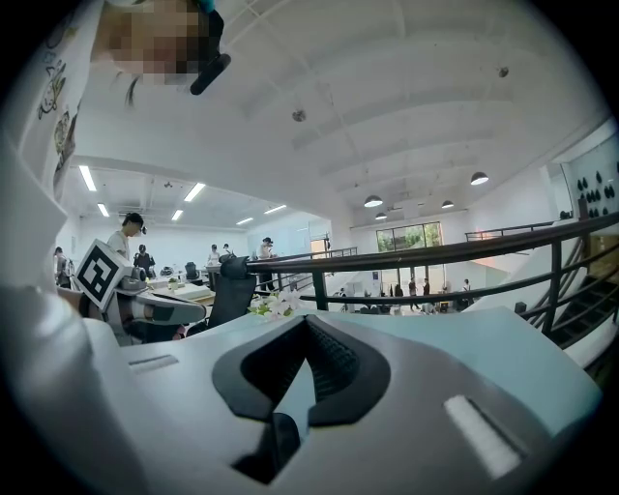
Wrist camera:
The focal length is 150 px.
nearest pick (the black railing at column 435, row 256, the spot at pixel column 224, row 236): black railing at column 435, row 256
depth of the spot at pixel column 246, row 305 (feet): 3
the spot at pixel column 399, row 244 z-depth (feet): 18
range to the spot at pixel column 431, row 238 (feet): 16
